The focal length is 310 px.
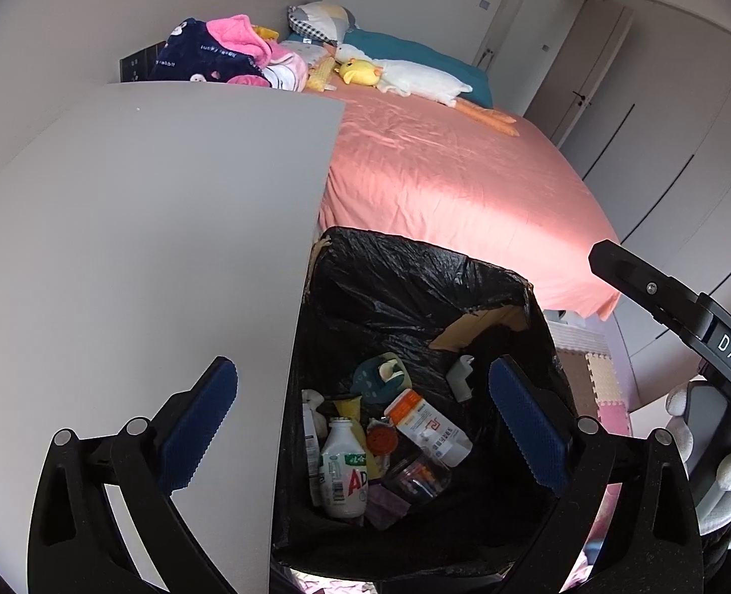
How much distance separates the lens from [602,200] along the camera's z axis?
5.880ft

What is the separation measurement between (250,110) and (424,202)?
66.2 centimetres

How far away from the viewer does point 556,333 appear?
1363mm

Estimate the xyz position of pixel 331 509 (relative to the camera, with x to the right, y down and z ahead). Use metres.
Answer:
(-0.043, 0.271, 0.327)

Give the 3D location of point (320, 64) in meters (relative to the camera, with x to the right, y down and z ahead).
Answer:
(-0.214, -1.084, 1.144)

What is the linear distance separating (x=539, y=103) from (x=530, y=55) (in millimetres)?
1142

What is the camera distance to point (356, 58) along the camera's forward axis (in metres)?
1.26

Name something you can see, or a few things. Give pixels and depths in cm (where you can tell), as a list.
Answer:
- orange cap [381, 437]: 40.8 cm
- orange-and-white bottle [428, 430]: 43.7 cm
- yellow wrapper [348, 404]: 44.8 cm
- clear jar [416, 475]
- white bottle [343, 472]: 35.4 cm
- bin [464, 281]: 42.4 cm

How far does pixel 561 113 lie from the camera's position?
2019 millimetres

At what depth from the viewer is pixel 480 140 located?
3.995 ft

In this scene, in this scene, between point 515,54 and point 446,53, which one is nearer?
point 446,53

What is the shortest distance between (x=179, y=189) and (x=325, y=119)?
230mm

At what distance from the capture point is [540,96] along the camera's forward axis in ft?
7.72

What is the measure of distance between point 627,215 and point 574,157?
792 millimetres

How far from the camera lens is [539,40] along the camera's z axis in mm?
2446

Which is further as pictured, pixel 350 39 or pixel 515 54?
pixel 515 54

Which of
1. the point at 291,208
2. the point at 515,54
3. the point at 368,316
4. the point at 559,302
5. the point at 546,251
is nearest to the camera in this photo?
the point at 291,208

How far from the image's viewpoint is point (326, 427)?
1.367 ft
